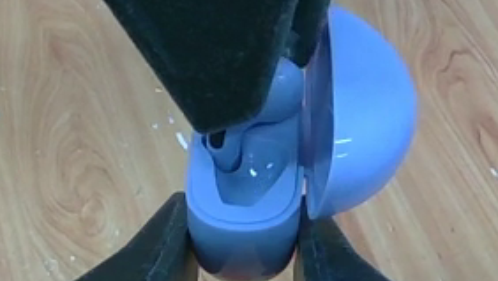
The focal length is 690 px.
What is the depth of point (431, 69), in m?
0.35
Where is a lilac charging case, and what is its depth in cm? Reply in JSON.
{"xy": [331, 154], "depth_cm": 10.9}
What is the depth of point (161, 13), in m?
0.10
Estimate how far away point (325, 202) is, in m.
0.11
